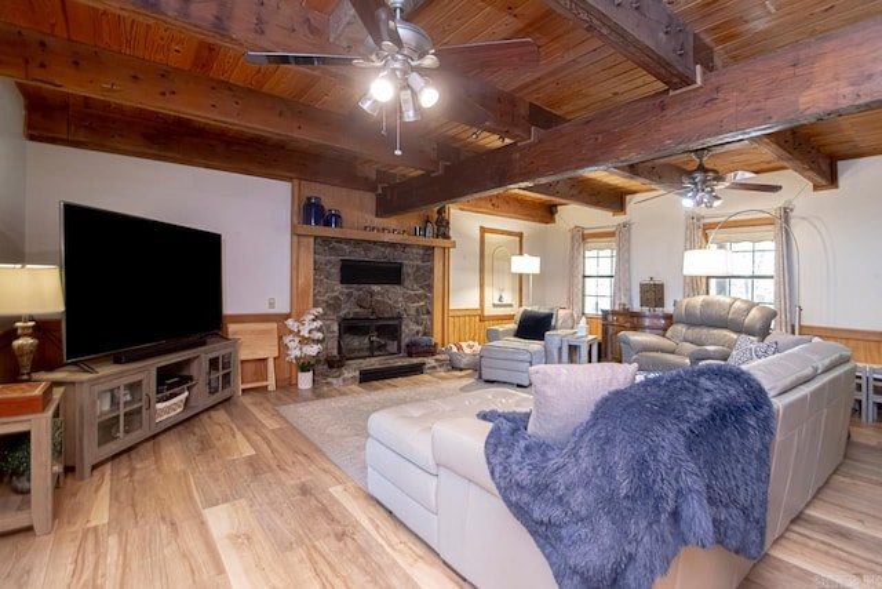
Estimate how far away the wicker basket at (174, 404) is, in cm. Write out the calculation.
Endpoints: (155, 409), (188, 395)
True size ≈ 30.5 cm
Size in the image = √((188 − 155)² + (409 − 395)²) = 36 px
Focal length ≈ 420 px
Depth = focal length × true size ÷ size in the image = 420 × 30.5 ÷ 36 = 355.8 cm
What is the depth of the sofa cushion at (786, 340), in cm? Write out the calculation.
Endpoints: (766, 336), (811, 341)
True size ≈ 34.4 cm
Size in the image = √((811 − 766)² + (341 − 336)²) = 45 px
Depth = focal length × true size ÷ size in the image = 420 × 34.4 ÷ 45 = 321.1 cm
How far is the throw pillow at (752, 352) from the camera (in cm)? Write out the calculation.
Endpoints: (734, 344), (777, 352)
True size ≈ 33.3 cm
Size in the image = √((777 − 734)² + (352 − 344)²) = 44 px
Depth = focal length × true size ÷ size in the image = 420 × 33.3 ÷ 44 = 317.9 cm
